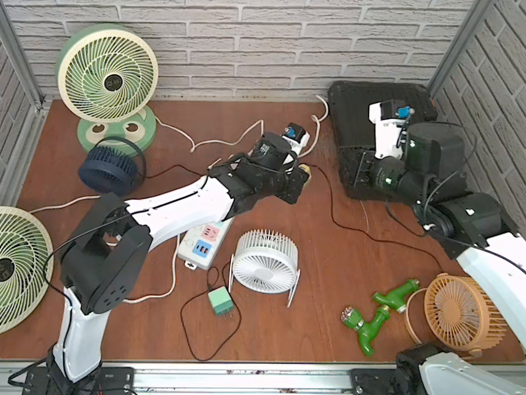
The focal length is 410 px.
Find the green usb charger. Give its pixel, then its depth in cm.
(220, 295), 85.0 cm
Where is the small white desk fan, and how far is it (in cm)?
(266, 260), 78.7 cm
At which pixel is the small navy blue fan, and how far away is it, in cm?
(104, 170), 92.0 cm
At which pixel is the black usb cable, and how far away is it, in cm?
(207, 292), 84.9 cm
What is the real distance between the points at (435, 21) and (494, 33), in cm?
13.5
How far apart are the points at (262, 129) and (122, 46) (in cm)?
37.4
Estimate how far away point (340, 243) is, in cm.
94.3
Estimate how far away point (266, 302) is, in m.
0.86
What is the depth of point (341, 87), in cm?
116.5
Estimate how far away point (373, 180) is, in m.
0.64
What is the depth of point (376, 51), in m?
1.14
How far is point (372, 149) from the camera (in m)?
0.65
